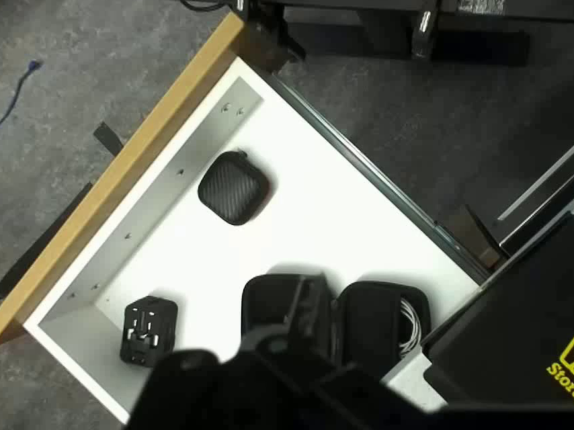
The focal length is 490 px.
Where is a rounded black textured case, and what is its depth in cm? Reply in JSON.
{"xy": [236, 189], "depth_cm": 57.1}
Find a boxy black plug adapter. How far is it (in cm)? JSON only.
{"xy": [147, 330], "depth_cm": 61.5}
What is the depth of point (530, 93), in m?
1.197
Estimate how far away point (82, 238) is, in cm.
52.1
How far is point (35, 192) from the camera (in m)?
1.420
